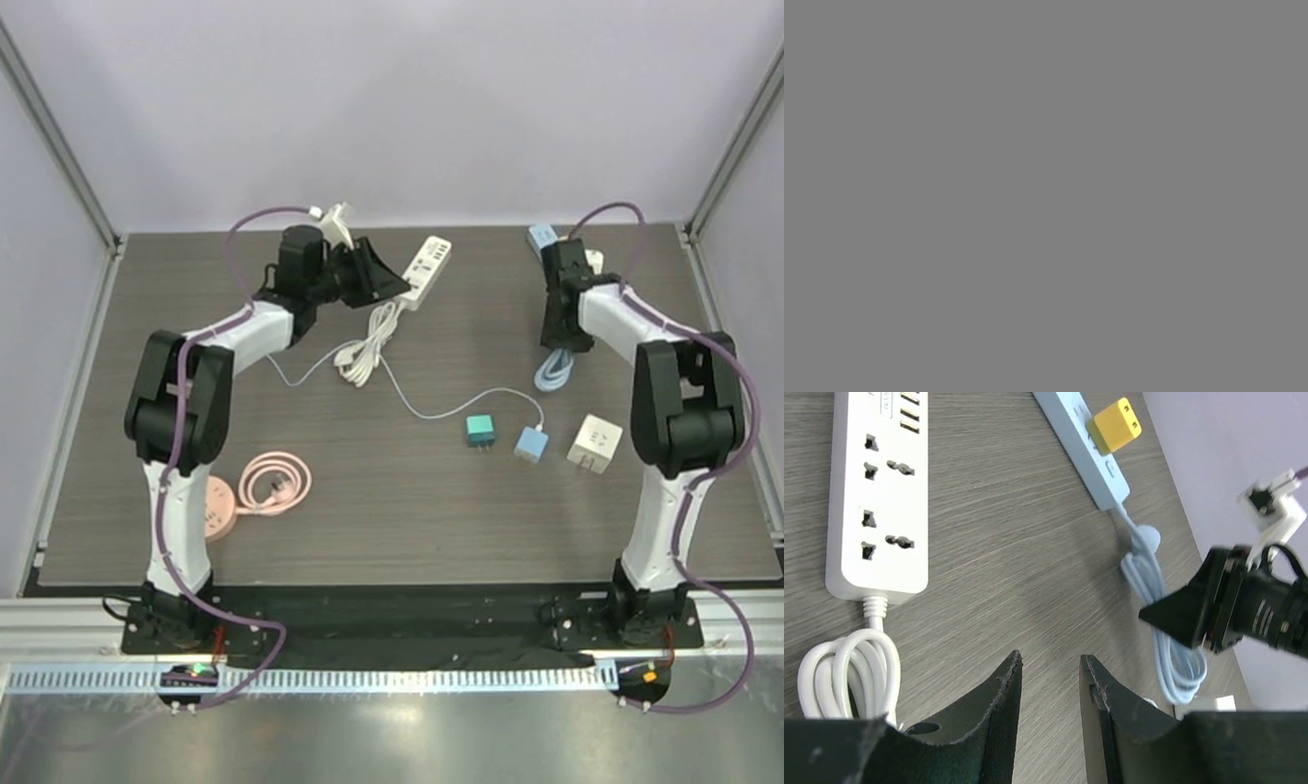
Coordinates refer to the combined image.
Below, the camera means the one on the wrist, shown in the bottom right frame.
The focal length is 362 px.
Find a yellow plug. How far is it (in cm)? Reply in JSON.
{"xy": [1114, 423], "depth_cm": 38.8}
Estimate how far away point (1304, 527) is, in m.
0.571
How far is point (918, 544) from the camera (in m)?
0.225
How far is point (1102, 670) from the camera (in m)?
0.120
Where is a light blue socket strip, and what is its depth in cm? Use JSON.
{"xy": [1083, 449], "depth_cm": 39.4}
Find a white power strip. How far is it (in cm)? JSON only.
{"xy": [877, 484], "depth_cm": 21.3}
